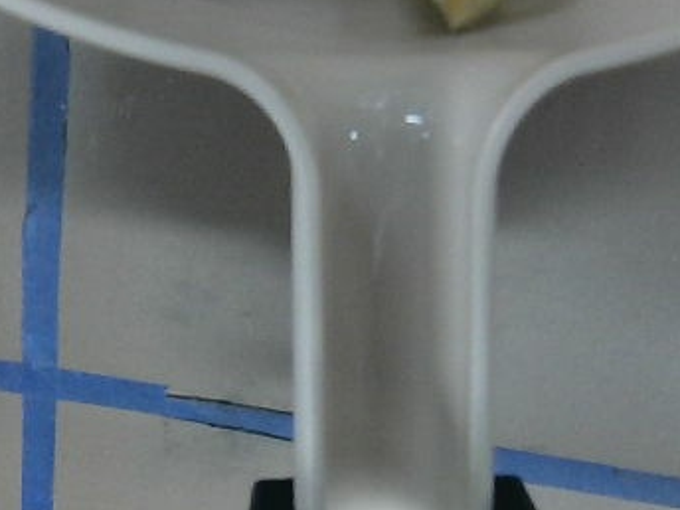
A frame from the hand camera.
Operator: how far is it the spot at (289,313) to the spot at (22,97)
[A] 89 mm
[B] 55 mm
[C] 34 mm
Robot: A
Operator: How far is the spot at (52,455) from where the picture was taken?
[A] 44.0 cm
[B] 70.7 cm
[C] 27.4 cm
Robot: C
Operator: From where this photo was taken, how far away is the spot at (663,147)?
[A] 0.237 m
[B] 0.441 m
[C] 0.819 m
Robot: A
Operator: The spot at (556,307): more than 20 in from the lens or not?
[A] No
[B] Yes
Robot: A
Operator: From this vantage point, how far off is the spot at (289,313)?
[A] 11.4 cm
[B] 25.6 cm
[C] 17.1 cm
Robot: B
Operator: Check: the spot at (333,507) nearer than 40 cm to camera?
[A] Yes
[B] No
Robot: A
